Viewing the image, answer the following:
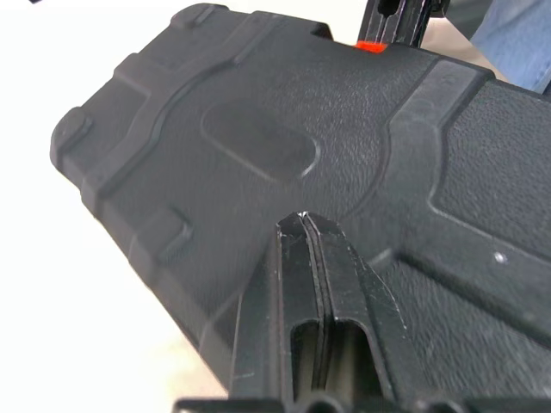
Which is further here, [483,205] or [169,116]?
[169,116]

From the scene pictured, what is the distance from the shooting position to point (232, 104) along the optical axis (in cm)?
14.9

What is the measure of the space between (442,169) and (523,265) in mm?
35

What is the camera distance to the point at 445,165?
10.7 centimetres

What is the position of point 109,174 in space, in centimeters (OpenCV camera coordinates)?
(-7.5, -1.5, 15.4)

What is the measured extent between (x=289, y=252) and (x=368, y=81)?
9.2 cm

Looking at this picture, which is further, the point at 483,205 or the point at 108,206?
the point at 108,206

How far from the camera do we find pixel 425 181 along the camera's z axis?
0.342 ft

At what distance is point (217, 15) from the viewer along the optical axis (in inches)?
7.58

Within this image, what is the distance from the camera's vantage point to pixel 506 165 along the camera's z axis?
0.104m

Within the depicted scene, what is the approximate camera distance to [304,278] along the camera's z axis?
2.58 inches

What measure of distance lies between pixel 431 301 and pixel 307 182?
5.3 cm

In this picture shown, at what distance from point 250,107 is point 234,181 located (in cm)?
3.8

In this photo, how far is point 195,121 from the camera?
0.494 feet

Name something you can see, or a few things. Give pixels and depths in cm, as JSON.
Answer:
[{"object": "lid", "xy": [259, 129], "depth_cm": 13.6}]

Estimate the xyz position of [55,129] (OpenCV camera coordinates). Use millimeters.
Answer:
(-119, -42, 182)

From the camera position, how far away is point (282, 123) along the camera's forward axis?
134mm

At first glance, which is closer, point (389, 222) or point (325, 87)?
point (389, 222)
